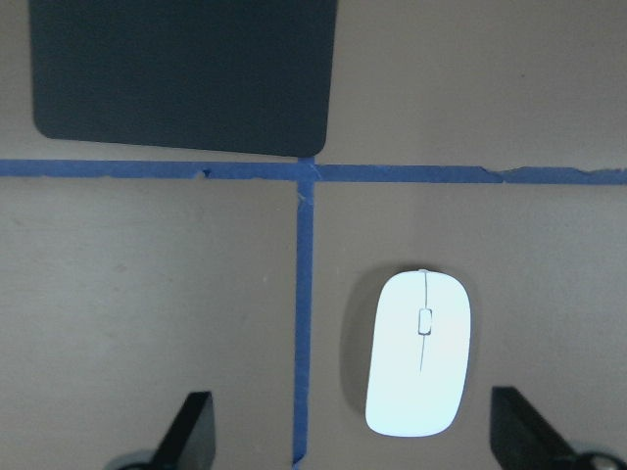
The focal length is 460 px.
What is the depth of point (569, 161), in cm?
25.0
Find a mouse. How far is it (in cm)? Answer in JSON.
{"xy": [421, 337], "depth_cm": 26.6}
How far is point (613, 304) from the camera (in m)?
0.272
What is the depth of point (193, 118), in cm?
23.9
